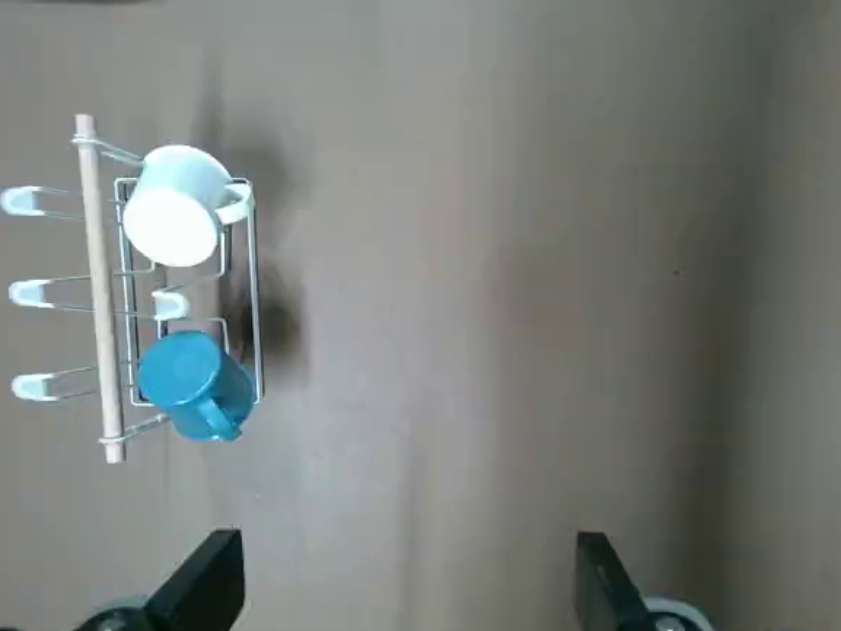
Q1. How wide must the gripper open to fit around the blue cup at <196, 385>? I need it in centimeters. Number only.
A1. 6.2

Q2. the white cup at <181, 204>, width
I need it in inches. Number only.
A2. 3.7

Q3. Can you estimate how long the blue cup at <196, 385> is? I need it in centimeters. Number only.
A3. 9.2

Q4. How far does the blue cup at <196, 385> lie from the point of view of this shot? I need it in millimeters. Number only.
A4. 424

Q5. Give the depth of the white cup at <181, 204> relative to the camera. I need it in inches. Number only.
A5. 15.9

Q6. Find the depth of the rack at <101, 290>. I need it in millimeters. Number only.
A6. 403

